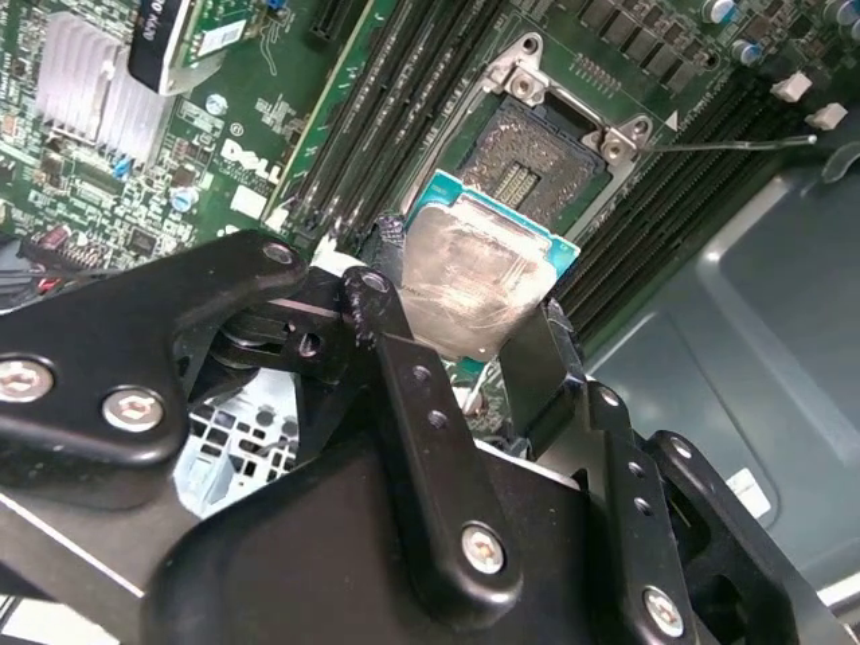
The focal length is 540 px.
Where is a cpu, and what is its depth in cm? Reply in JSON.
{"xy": [470, 276], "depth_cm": 14.1}
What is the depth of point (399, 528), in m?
0.067
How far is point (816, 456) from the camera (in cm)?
16.3
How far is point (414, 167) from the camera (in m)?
0.223
